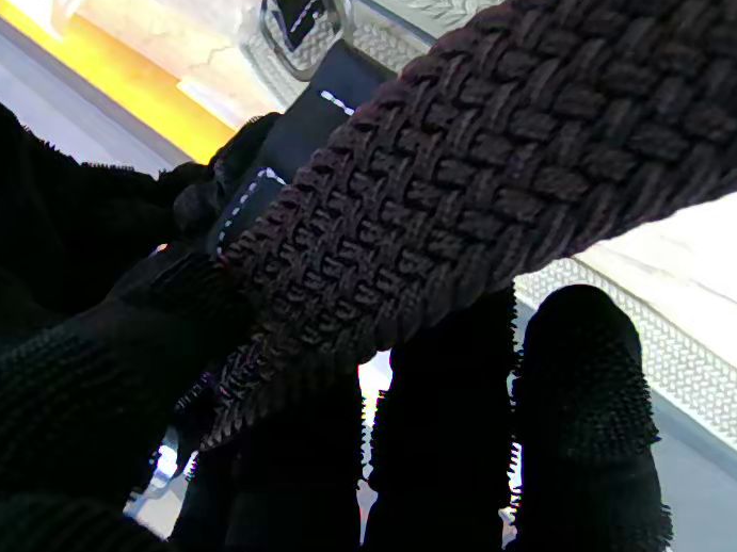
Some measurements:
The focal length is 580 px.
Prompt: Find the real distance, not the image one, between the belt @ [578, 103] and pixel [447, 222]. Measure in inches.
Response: 0.8 inches.

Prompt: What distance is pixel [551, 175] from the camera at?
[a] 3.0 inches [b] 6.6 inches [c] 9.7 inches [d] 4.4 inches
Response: [a]

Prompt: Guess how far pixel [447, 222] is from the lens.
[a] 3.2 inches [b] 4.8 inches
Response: [a]

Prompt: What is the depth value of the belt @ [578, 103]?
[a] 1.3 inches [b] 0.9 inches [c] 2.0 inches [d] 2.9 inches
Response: [d]

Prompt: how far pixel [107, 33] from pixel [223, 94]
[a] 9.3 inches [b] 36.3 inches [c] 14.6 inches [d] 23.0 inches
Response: [a]

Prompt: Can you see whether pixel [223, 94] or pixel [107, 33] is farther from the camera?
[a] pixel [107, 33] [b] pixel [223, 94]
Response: [a]

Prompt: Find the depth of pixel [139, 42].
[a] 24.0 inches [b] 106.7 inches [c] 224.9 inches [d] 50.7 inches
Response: [a]

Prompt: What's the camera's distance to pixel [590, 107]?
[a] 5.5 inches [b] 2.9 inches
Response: [b]

